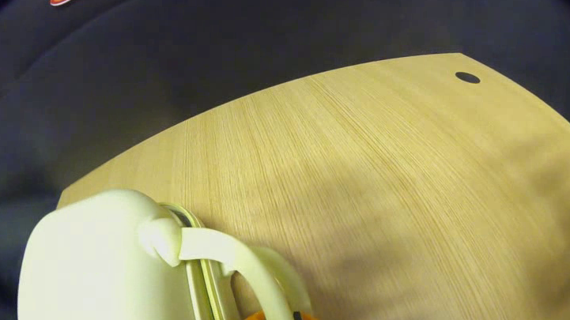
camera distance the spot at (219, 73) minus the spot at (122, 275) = 33.9 centimeters
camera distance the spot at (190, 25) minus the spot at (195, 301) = 22.7 centimeters
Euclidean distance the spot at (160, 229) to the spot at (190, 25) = 38.4 centimeters
